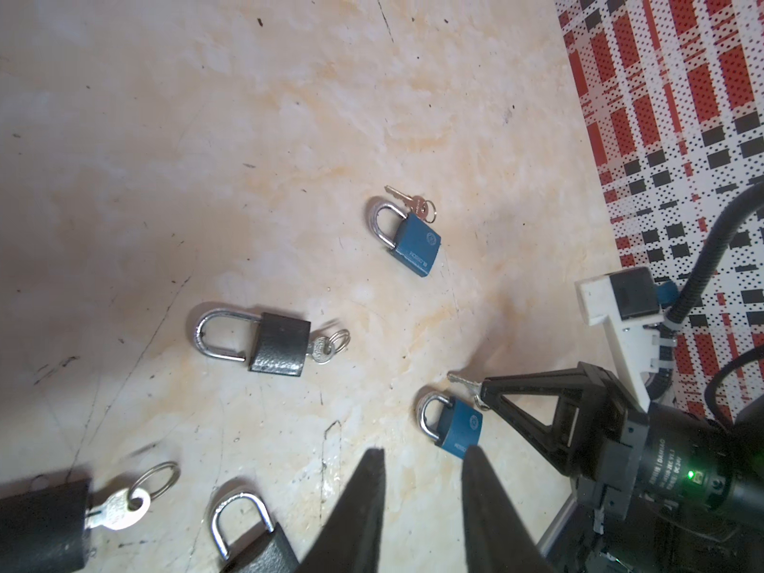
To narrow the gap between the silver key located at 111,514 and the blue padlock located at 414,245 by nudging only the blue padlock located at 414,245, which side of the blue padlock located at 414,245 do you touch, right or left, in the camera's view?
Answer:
Right.
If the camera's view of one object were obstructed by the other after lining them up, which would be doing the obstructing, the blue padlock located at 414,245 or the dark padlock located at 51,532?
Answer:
The dark padlock.
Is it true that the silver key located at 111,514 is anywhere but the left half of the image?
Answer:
No.
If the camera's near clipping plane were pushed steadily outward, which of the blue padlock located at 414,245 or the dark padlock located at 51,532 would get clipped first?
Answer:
The dark padlock.
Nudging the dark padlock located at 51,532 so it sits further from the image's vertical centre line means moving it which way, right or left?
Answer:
Left.
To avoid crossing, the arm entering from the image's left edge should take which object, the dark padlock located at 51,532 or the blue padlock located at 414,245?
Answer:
The dark padlock.
